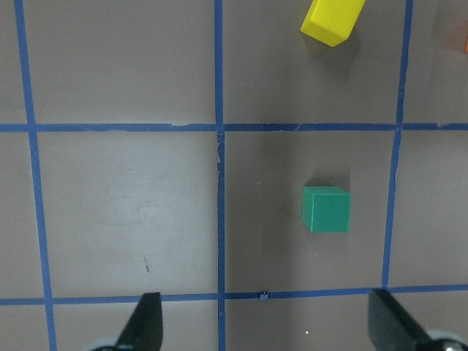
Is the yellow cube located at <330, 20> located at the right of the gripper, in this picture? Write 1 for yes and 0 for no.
1
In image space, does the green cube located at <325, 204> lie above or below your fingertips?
above
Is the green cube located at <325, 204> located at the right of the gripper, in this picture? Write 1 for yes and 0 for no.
1
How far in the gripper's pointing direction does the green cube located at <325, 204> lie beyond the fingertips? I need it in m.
0.258 meters
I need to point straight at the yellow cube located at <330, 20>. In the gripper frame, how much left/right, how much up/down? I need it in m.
right: 0.092 meters, up: 0.207 meters
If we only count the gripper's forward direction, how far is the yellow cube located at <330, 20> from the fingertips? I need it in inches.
9.7 inches
